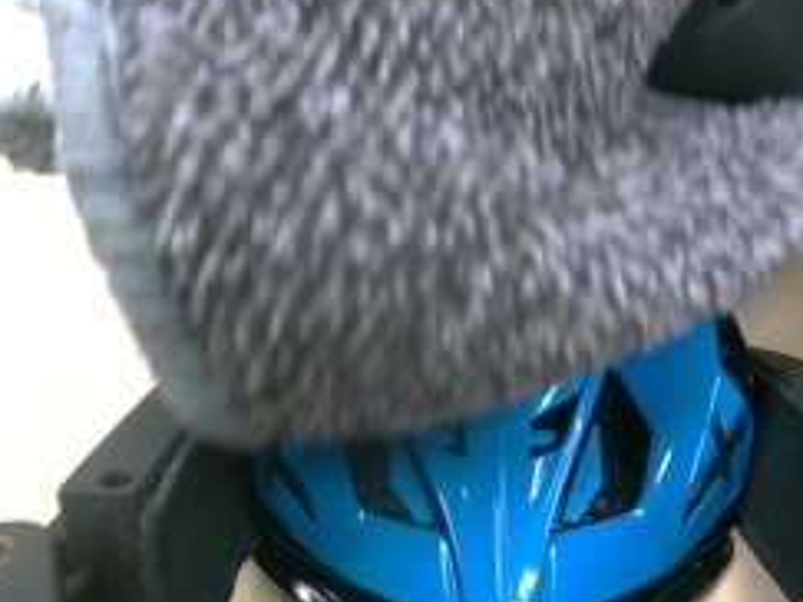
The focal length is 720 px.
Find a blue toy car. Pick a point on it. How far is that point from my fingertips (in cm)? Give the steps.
Where the fingertips would meet: pixel (484, 398), depth ≈ 11.4 cm
Blue toy car: pixel (503, 534), depth ≈ 7.8 cm
Forward = object depth - fingertip depth = 7.8 - 11.4 = -3.6 cm
Right of the fingertips ≈ -0.1 cm
Down from the fingertips ≈ 1.2 cm
Distance = √(forward² + right² + down²) = √((-3.6)² + (-0.1)² + 1.2²) = 3.8 cm
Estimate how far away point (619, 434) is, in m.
0.082
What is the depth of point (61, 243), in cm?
13.8
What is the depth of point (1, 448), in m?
0.115
